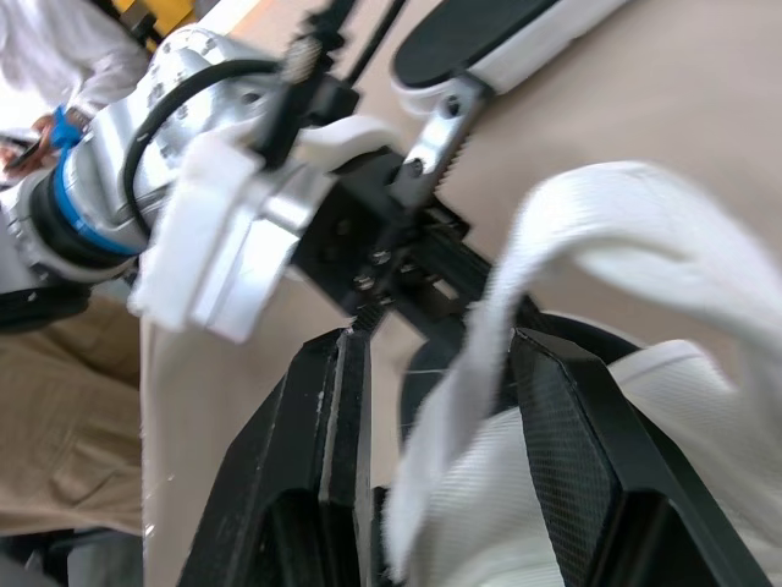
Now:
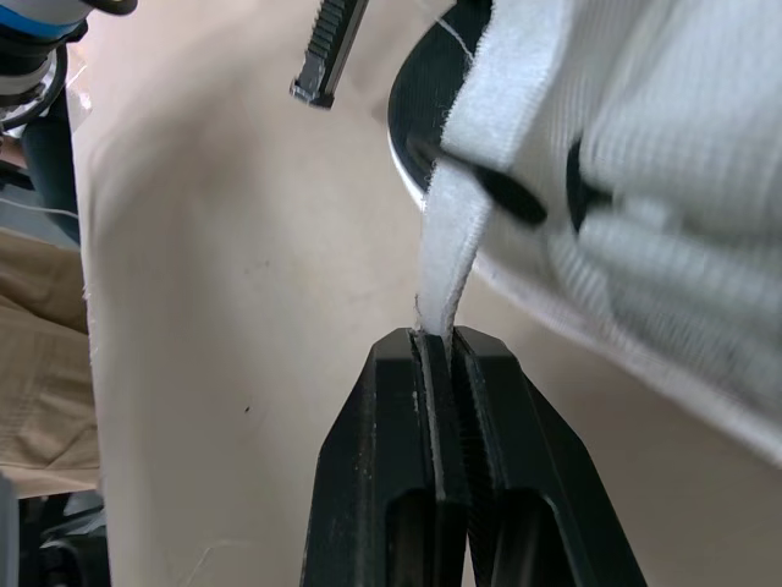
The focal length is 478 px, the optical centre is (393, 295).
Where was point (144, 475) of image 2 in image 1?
out of view
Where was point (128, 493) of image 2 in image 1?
out of view
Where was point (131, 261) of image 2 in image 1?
[186, 433]
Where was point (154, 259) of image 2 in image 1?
[205, 443]
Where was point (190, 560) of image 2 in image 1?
out of view
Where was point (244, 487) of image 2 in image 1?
out of view
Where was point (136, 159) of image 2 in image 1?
hidden
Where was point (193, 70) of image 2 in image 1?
hidden
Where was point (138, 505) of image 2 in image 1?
out of view
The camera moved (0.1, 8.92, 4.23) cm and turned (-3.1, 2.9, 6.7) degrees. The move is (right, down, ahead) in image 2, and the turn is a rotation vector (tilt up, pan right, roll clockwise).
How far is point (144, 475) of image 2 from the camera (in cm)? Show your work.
In image 1: out of view, so can't triangulate
Depth by eye ≈ 15.5 cm
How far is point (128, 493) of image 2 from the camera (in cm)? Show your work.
In image 1: out of view, so can't triangulate
Depth by eye ≈ 15.7 cm
